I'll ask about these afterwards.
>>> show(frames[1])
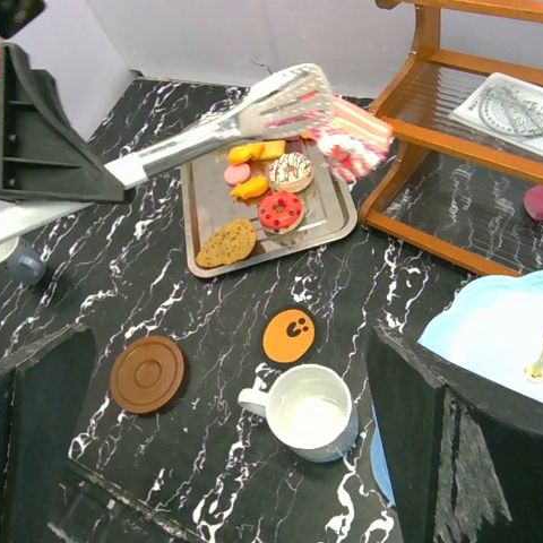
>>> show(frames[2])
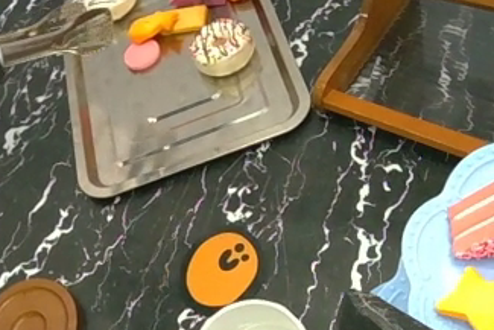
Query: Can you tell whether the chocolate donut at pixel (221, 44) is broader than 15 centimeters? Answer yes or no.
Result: No.
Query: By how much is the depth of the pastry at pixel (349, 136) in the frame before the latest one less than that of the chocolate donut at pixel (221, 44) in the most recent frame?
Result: 36.5 centimeters.
